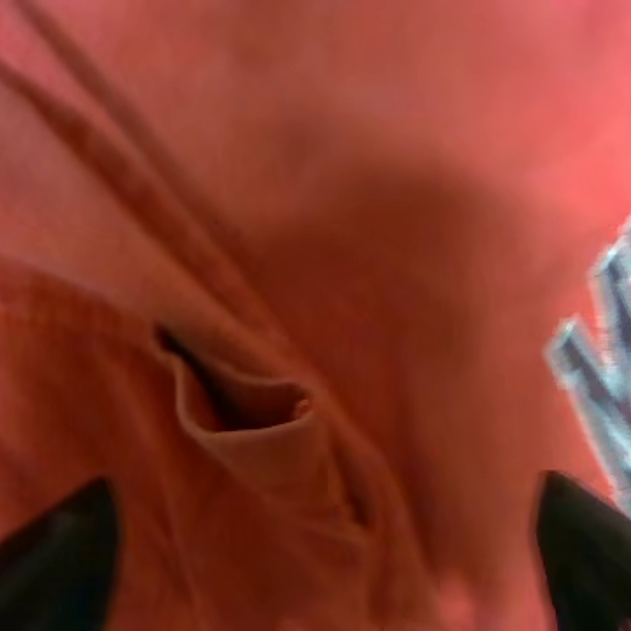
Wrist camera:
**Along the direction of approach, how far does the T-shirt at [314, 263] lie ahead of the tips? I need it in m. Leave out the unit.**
0.043

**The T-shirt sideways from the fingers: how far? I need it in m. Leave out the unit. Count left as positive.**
0.002

